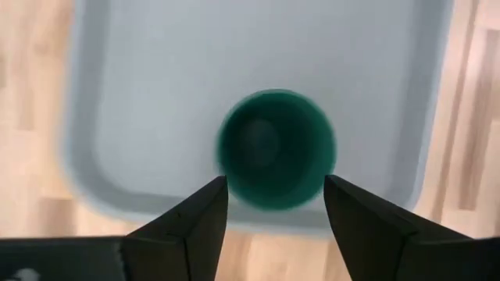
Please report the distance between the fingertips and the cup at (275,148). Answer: 151 millimetres
